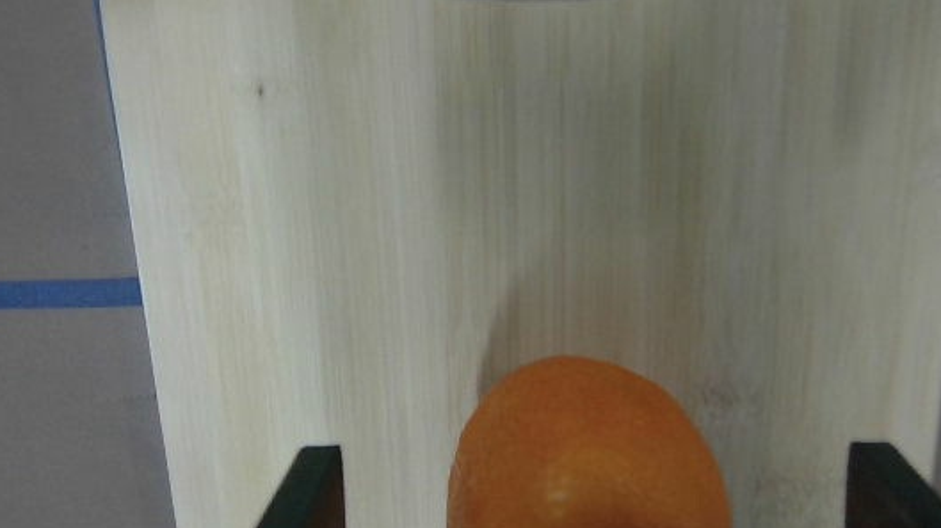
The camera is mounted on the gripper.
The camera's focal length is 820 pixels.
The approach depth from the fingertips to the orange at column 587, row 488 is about 28 mm.
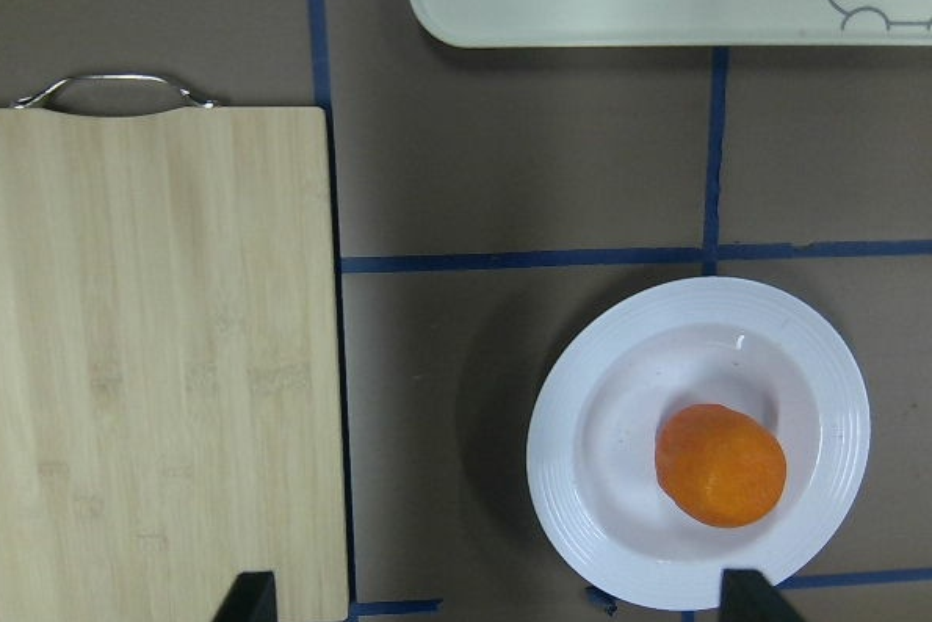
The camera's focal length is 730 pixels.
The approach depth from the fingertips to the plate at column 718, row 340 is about 307 mm.
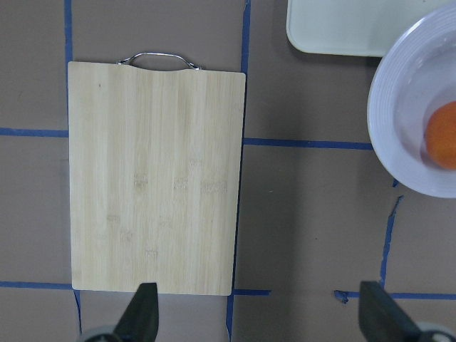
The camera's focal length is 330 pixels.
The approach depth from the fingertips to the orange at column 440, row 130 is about 251 mm.
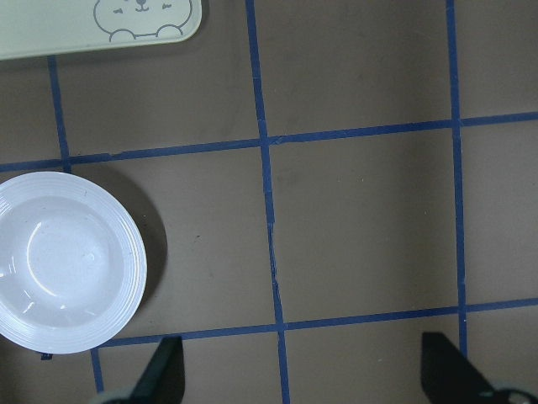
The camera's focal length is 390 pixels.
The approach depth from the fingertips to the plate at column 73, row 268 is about 325 mm.
